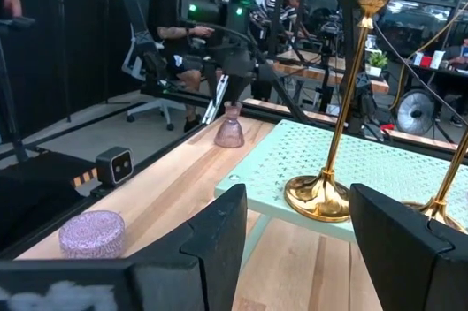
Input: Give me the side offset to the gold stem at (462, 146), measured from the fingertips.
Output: right: 0.130 m
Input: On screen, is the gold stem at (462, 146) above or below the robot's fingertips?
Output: above
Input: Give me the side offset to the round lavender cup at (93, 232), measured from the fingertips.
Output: left: 0.209 m
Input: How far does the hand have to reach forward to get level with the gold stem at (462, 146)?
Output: approximately 0.109 m
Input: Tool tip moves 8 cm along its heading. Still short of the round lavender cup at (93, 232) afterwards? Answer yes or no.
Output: yes
